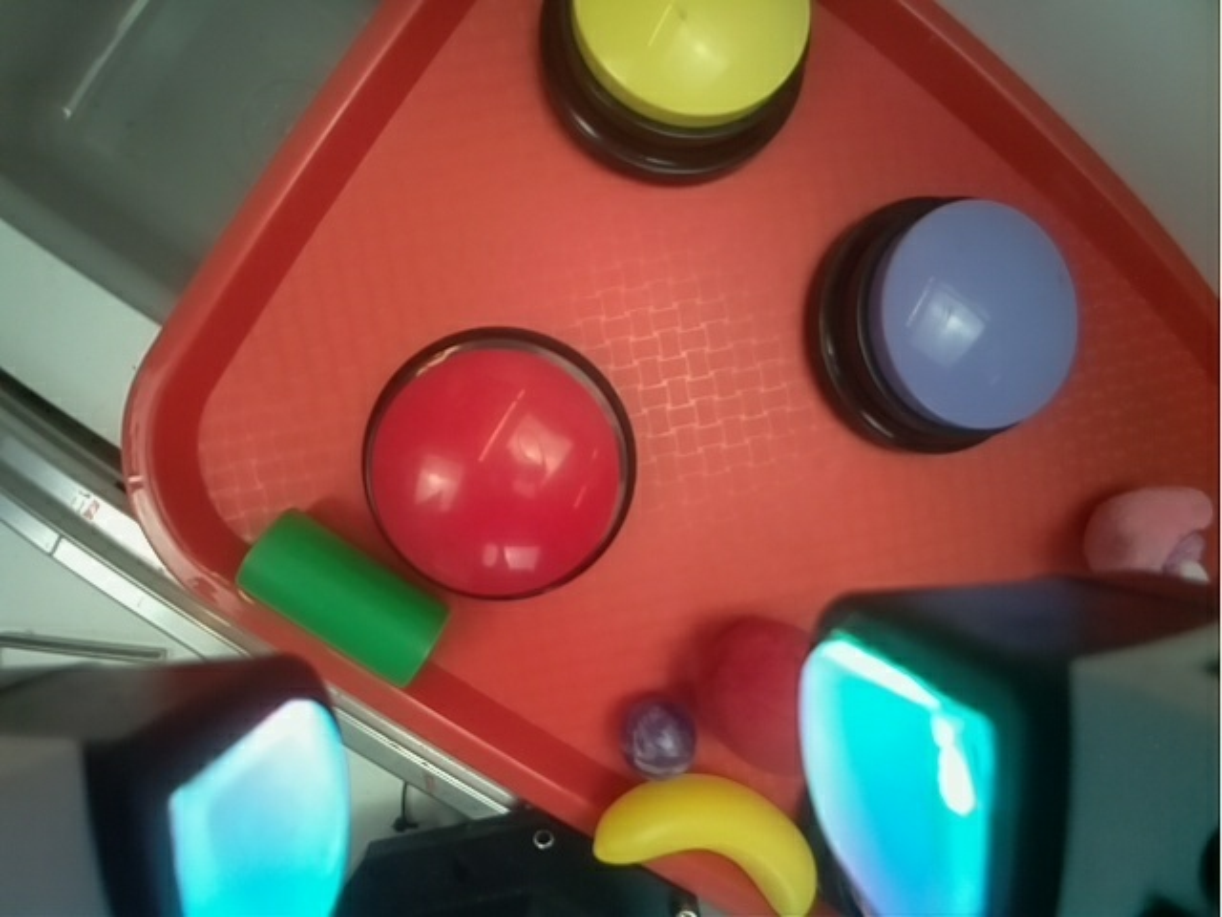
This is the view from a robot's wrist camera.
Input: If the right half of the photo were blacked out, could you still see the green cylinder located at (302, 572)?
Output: yes
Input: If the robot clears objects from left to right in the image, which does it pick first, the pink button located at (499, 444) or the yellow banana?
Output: the pink button
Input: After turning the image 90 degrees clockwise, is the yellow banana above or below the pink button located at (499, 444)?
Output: below
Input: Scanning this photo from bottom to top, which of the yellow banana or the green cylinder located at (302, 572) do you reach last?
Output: the green cylinder
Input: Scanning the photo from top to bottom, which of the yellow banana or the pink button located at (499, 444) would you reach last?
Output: the yellow banana
